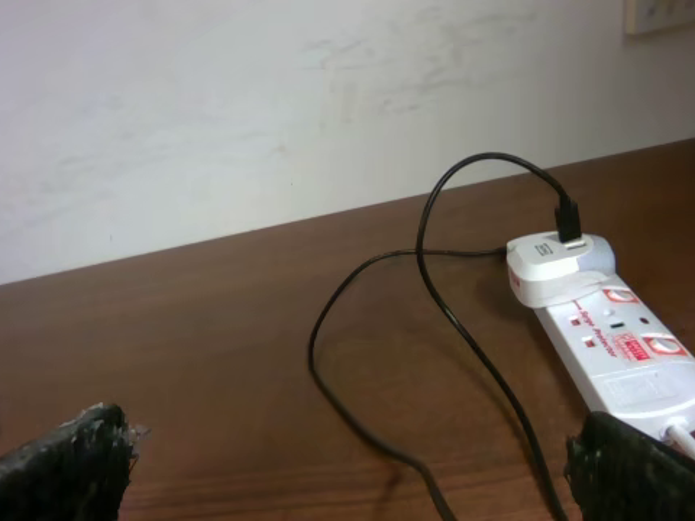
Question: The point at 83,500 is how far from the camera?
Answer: Roughly 8.1 centimeters from the viewpoint.

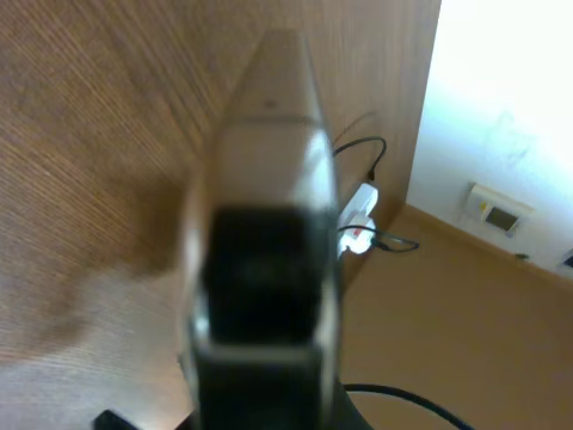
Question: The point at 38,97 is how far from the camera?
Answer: Roughly 17.8 centimeters from the viewpoint.

